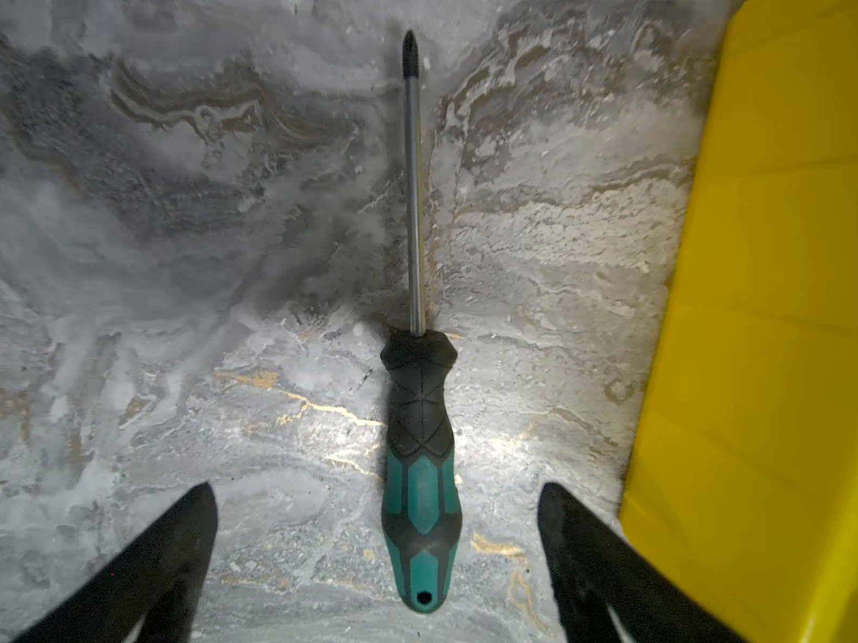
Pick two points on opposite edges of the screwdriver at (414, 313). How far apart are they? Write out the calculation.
Actual size ~ 20.4 cm
Edge pixels: (406, 34), (424, 612)
Size in pixels = sqrt((424 - 406)**2 + (612 - 34)**2) = 578 px
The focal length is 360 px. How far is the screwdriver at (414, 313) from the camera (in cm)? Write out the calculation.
Depth = focal length * actual size / size in pixels = 360 * 20.4 / 578 = 12.7 cm
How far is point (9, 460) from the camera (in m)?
0.147
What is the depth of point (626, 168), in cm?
14.8
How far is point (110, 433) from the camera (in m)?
0.149
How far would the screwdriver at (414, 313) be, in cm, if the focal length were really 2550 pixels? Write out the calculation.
Depth = focal length * actual size / size in pixels = 2550 * 20.4 / 578 = 90.0 cm
